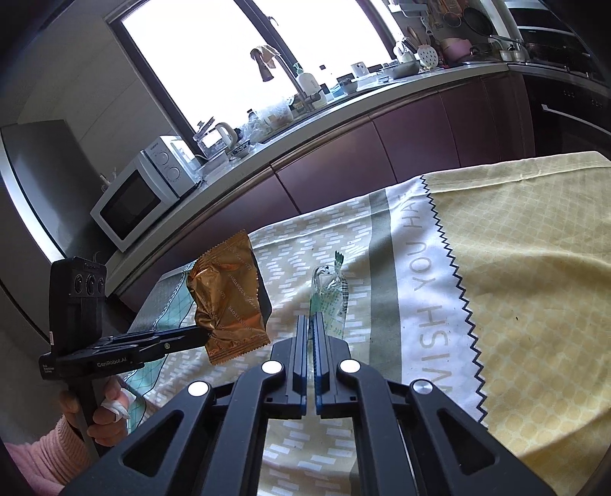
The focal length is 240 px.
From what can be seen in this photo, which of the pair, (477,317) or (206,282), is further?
(206,282)

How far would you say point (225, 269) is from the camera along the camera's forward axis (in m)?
0.205

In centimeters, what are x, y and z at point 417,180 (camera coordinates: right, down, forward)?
(13.4, -10.3, 25.1)

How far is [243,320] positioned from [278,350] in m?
0.114

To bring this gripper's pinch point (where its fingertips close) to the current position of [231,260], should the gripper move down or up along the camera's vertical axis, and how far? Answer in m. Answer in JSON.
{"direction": "up", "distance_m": 0.041}

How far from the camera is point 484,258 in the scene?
147mm

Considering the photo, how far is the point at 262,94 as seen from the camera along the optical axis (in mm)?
976

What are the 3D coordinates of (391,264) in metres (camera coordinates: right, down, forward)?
(0.075, 0.000, 0.200)

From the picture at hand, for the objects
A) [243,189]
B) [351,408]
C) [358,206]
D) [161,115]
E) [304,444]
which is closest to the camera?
[351,408]

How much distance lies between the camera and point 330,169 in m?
0.654

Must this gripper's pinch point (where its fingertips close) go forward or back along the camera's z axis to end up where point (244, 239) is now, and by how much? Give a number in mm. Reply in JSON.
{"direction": "forward", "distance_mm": 77}

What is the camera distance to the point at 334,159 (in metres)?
0.641

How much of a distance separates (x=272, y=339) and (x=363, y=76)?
1355 millimetres

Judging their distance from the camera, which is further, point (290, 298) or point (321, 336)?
point (290, 298)

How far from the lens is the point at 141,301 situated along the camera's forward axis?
0.702m

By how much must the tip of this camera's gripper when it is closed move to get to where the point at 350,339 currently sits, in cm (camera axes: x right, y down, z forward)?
(3.2, 2.0, 4.0)

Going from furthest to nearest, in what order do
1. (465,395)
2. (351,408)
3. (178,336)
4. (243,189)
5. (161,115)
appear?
1. (161,115)
2. (243,189)
3. (178,336)
4. (465,395)
5. (351,408)

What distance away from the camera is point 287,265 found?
0.918 ft

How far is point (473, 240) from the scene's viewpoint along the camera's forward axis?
16.6 centimetres

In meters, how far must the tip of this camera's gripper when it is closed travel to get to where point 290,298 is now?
0.096

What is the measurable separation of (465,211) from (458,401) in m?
0.177

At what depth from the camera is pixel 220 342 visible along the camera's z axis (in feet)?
0.654

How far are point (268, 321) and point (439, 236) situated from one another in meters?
0.180

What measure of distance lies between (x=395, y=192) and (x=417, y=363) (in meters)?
0.205

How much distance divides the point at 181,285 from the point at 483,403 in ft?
1.553

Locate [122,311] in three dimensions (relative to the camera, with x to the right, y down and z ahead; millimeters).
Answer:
(-722, 183, 699)
